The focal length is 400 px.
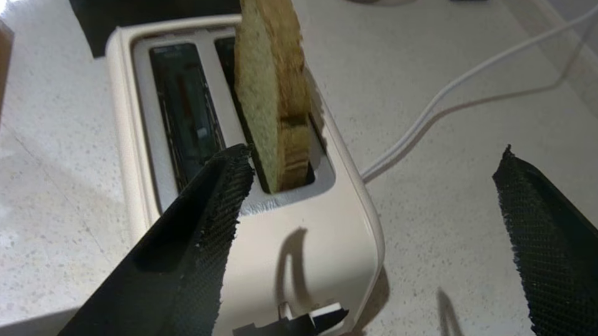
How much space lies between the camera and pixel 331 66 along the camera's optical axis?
53.0cm

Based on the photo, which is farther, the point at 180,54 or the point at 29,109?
the point at 29,109

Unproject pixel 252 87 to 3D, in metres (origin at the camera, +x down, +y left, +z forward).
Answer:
(-0.045, 0.025, 0.232)

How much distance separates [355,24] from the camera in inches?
23.17

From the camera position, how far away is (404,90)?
1.712ft

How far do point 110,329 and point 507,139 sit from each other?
51.7 centimetres

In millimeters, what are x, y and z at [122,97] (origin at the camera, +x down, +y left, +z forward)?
(-41, 104, 251)

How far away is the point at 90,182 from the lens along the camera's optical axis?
1.343 feet

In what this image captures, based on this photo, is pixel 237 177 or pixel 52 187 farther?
pixel 52 187

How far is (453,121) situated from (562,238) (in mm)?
445

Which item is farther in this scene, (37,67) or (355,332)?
(37,67)

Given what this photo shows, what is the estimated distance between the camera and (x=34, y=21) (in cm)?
51.1

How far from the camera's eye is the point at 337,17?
0.589 meters

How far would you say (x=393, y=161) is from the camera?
1.489 ft

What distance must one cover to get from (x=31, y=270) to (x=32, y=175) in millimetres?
99

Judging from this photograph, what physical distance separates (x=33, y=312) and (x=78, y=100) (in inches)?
8.87

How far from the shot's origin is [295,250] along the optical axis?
0.203 meters

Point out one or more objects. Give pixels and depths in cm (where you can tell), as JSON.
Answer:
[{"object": "bread", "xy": [270, 80], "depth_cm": 19.9}, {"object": "lever", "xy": [290, 331]}, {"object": "white cable", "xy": [467, 77]}]
